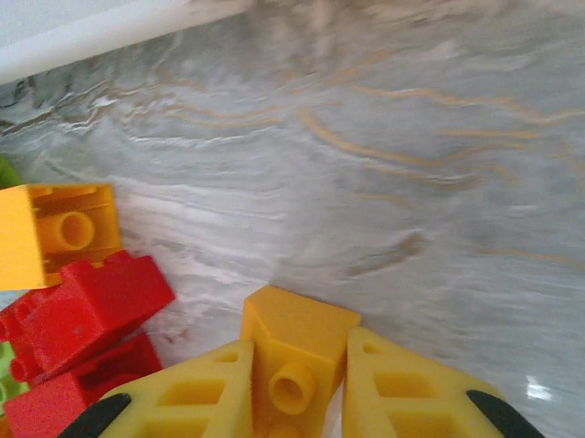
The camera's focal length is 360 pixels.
z offset pixel (37, 189) from pixel (425, 396)	1.6 inches
farther from lens, pixel (377, 63) or pixel (169, 47)	pixel (169, 47)
nearest to cam (pixel (253, 250)|pixel (494, 104))	pixel (494, 104)
